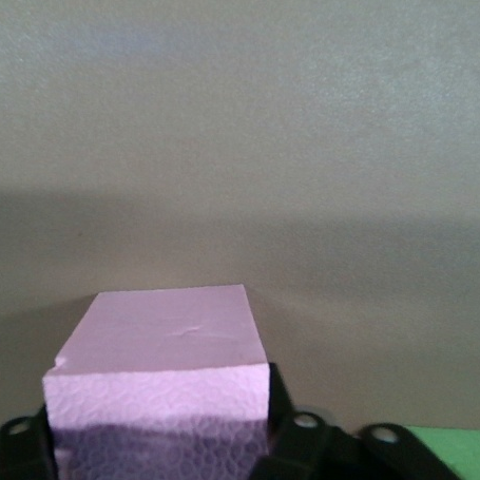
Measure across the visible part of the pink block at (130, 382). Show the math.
True size: about 6.1 cm
Edges: (43, 382), (268, 382)
Apparent size = 268 - 43 = 225 px
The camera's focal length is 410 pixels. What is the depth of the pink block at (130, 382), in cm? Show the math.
Distance from the camera = focal length * true size / apparent size = 410 * 6.1 / 225 = 11.1 cm
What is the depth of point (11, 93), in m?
0.156
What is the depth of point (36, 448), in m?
0.098
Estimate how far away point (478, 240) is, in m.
0.169
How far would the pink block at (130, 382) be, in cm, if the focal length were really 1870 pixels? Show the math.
Distance from the camera = focal length * true size / apparent size = 1870 * 6.1 / 225 = 50.7 cm
